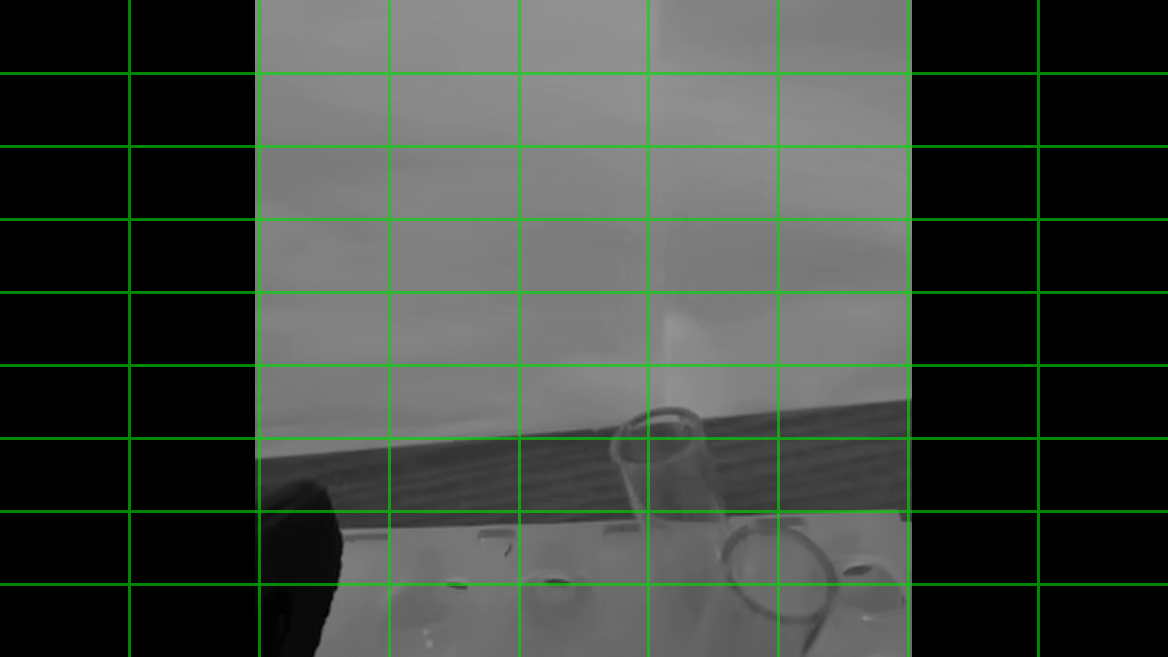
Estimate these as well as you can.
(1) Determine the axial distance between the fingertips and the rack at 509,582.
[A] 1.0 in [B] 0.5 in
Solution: A
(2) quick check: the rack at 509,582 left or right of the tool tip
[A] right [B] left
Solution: B
